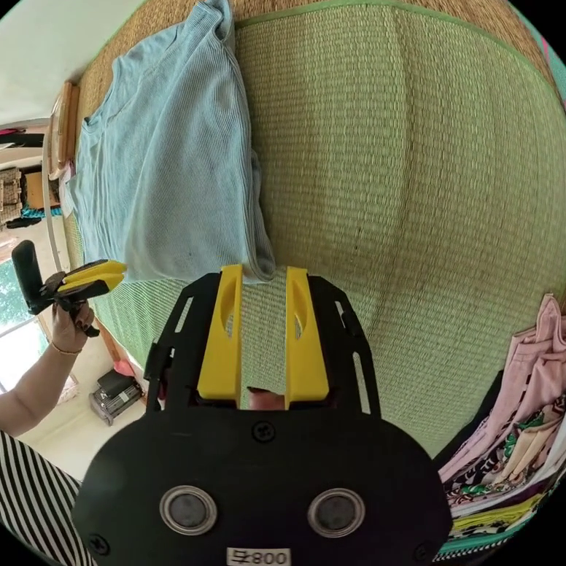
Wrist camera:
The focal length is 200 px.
### Of the point at (153,181) and the point at (419,255), which has the smaller depth?
The point at (419,255).

### Of the point at (410,215) and the point at (403,404), which has the smaller depth?
The point at (410,215).

### Of the point at (260,327) and the point at (235,121), which has the smaller depth?
The point at (235,121).

### Find the distance between the point at (315,244) and the camera. I need it in cm. A rough figure will do. Say it as you would aloud.
Twenty centimetres.

### How far are the point at (419,255) and the point at (153,181) from each other? I need it in cm. A rough figure will do. Say it as you would aloud.
Thirty-two centimetres.

### what is distance between the point at (410,215) and the point at (235,121)
I need it in cm. A rough figure will do. Say it as you would aloud.
Nineteen centimetres.

### How far do you reckon the point at (260,327) is from the point at (403,404)? I need it in cm. A rough figure will do. Say it as you would aloud.
Twenty-two centimetres.

